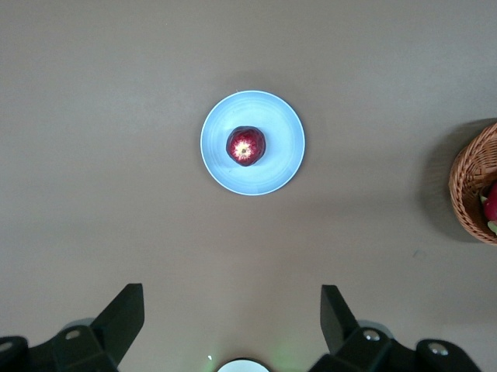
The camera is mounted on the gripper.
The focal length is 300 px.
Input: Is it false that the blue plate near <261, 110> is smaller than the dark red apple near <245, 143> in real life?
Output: Yes.
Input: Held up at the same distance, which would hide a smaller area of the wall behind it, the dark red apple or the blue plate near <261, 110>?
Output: The dark red apple.
